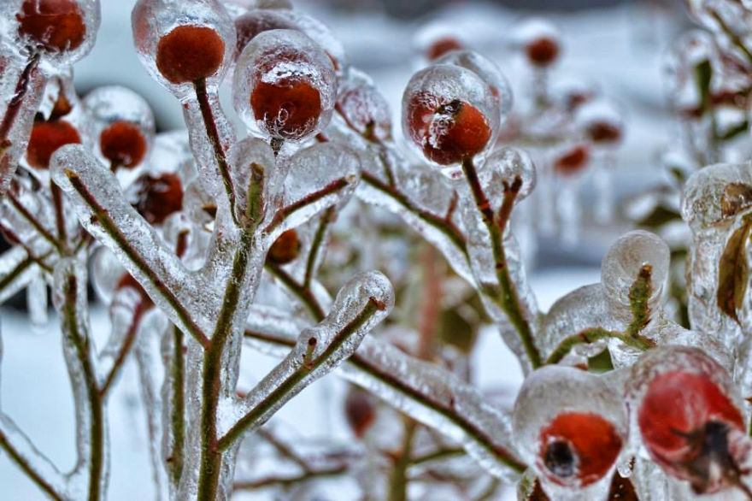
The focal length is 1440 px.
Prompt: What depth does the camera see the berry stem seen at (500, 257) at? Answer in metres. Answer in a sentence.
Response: The camera is 0.200m from the berry stem seen at (500, 257).

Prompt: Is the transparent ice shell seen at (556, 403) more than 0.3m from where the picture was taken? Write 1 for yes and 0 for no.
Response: 0

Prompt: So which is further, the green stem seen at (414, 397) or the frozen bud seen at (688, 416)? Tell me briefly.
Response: Looks like the green stem.

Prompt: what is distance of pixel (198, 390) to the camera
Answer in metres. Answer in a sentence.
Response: The depth is 0.183m.

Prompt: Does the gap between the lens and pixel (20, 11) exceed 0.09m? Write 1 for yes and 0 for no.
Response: 1

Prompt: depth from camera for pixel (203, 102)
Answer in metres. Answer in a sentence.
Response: Pixel (203, 102) sits about 0.180m away.

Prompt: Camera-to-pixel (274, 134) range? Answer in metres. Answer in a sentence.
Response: It's roughly 0.179m from the lens.

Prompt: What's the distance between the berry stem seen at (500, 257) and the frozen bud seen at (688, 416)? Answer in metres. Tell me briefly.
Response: approx 0.049m

